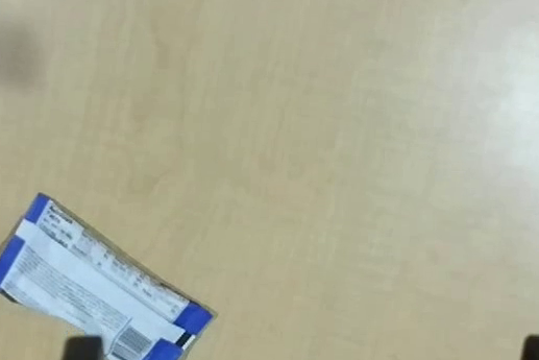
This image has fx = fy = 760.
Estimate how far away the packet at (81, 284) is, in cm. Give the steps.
Actual size ≈ 14.0 cm
Edge pixels: (9, 235), (184, 356)
Size in the image = √((184 - 9)² + (356 - 235)²) = 213 px
Depth = focal length × actual size / size in the image = 760 × 14.0 / 213 = 50.0 cm
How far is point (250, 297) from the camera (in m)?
0.506
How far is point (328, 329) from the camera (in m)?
0.508
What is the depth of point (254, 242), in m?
0.493
